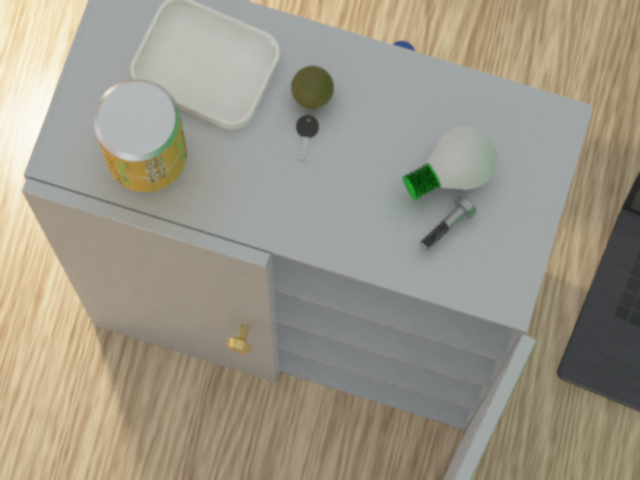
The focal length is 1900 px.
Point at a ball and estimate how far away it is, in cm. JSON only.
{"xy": [312, 87], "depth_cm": 170.9}
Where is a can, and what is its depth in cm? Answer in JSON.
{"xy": [141, 135], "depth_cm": 162.2}
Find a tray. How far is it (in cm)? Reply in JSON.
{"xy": [207, 61], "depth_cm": 175.1}
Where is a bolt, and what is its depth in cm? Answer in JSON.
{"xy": [449, 221], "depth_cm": 170.2}
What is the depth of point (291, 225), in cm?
171.7
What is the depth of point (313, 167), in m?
1.731
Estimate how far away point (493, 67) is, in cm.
240.6
